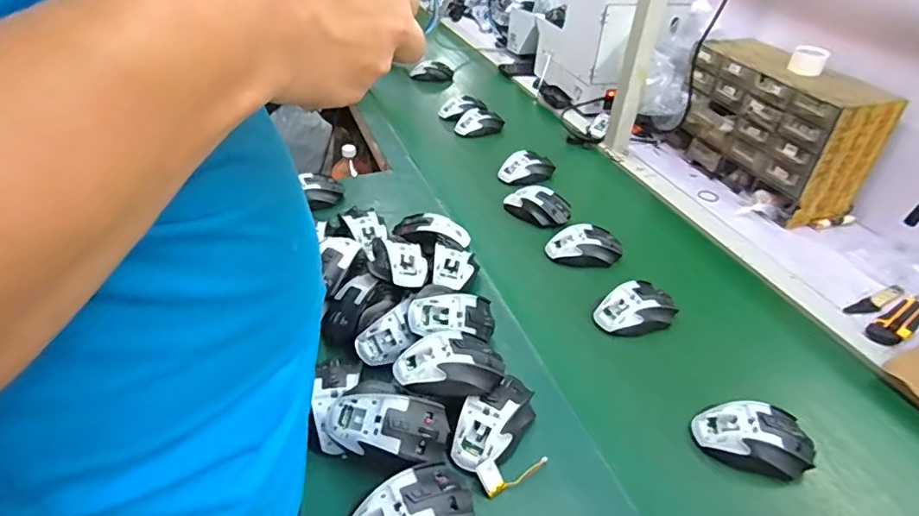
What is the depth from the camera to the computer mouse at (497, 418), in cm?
54.1
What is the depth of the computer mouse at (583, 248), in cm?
81.4
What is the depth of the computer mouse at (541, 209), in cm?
90.0
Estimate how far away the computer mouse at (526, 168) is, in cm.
100.4
